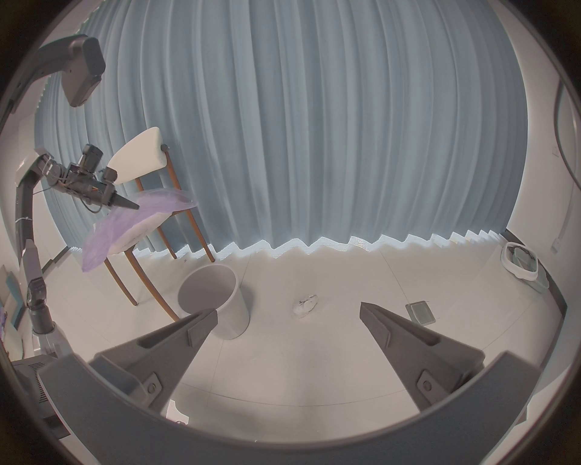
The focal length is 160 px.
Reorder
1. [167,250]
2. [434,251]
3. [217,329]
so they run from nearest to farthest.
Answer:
[217,329]
[434,251]
[167,250]

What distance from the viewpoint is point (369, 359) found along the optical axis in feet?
1.36

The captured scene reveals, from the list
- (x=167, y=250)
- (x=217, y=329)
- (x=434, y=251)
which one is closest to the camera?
(x=217, y=329)

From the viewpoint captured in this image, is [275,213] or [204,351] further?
[275,213]

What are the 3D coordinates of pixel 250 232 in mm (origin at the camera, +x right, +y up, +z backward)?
(-247, 5, -968)

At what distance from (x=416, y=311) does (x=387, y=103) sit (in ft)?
3.02

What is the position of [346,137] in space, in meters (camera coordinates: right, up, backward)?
(0.249, 0.424, -0.617)

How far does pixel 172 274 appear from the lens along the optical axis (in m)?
0.85

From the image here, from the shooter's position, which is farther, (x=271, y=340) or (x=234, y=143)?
(x=234, y=143)

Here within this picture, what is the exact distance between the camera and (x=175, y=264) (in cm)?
93.5

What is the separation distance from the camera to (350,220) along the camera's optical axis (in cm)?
85.4

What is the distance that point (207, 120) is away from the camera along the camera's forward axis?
1.801 ft

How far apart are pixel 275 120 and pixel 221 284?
741 millimetres

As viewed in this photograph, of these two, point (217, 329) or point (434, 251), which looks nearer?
point (217, 329)

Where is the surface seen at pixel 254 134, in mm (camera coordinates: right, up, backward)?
(-154, 419, -599)

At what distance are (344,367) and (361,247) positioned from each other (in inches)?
26.63

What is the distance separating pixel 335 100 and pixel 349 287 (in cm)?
83.5

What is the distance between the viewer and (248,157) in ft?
2.44

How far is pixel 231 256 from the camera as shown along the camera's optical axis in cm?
95.7

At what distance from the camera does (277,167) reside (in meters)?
0.74

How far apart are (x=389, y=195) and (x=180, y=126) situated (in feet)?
3.71

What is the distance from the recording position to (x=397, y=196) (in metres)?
0.78

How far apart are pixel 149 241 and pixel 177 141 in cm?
87.7
